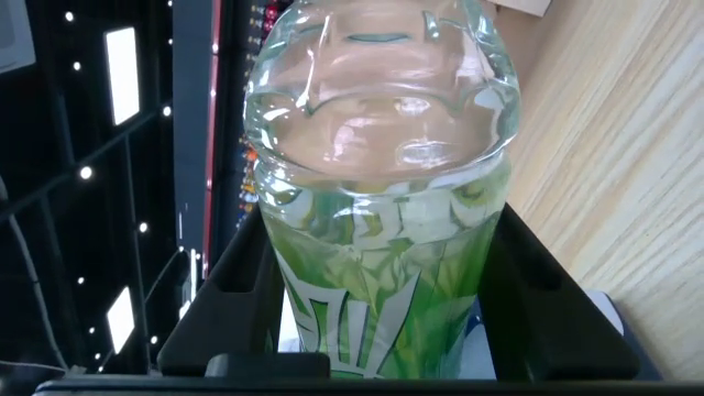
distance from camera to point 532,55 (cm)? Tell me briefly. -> The estimated depth of point 532,55 from the camera is 33.4 cm.
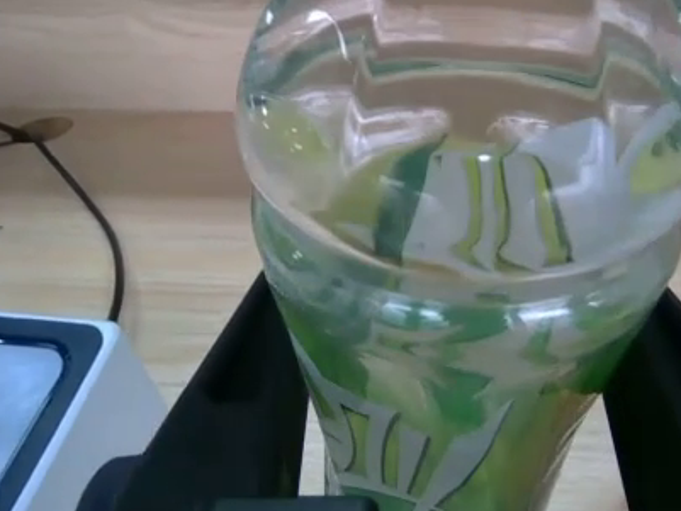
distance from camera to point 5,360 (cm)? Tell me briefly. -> The estimated depth of point 5,360 from the camera is 24.4 cm.
